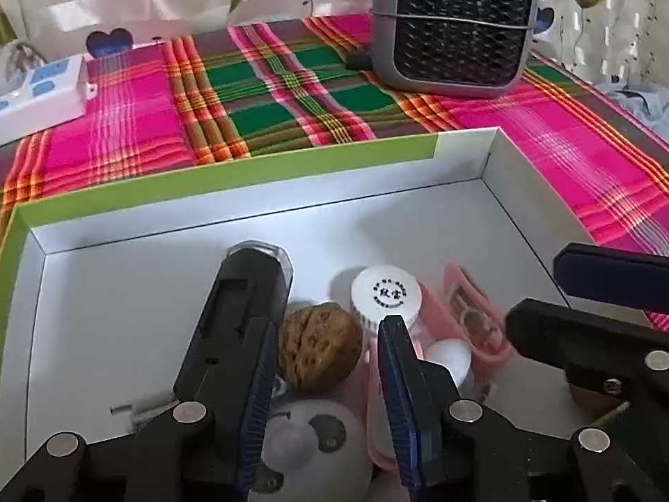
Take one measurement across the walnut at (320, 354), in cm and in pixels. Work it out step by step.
Actual span ≈ 2.9 cm
Endpoints: (320, 303), (320, 393)
Span in pixels = 393 - 303 = 90 px
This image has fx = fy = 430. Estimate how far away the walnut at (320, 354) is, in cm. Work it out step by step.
Depth = focal length · actual span / span in pixels = 430 · 2.9 / 90 = 13.9 cm
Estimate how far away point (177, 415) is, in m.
0.075
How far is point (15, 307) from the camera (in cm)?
14.1
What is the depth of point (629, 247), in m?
0.200
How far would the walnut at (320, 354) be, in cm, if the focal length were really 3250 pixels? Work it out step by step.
Depth = focal length · actual span / span in pixels = 3250 · 2.9 / 90 = 104.7 cm
